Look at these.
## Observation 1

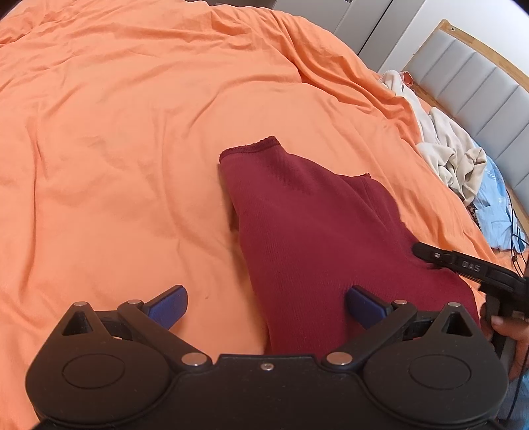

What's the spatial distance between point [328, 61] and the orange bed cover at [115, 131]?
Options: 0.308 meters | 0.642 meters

0.642 meters

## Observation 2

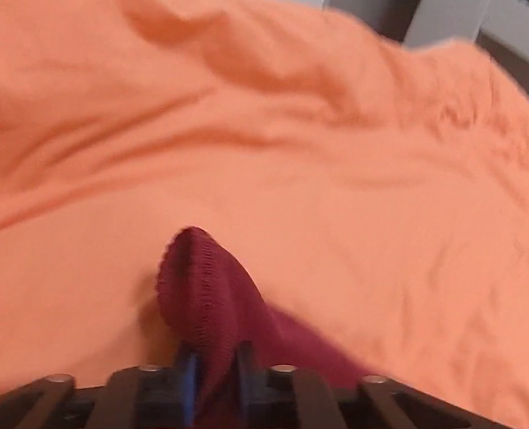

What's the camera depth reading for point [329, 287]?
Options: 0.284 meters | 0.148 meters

0.284 meters

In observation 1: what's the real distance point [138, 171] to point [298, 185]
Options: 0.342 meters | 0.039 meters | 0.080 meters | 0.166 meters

0.166 meters

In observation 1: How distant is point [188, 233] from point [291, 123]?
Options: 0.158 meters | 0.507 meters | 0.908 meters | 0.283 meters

0.283 meters

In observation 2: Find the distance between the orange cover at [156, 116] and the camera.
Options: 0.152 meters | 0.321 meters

0.321 meters

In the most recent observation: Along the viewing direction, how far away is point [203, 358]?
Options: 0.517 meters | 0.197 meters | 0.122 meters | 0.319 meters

0.122 meters

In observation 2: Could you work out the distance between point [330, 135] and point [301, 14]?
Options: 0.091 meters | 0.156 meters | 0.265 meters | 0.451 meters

0.156 meters

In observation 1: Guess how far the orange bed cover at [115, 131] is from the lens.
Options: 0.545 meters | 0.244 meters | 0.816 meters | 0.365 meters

0.244 meters

